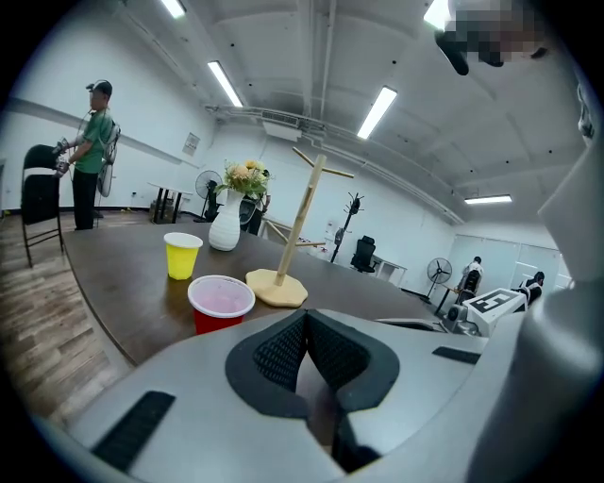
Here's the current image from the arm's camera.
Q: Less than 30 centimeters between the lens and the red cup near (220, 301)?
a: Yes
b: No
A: a
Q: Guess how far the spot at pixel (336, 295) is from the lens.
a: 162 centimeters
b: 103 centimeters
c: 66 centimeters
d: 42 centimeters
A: d
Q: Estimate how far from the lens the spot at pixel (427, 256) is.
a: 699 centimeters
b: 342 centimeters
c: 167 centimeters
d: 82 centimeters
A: b
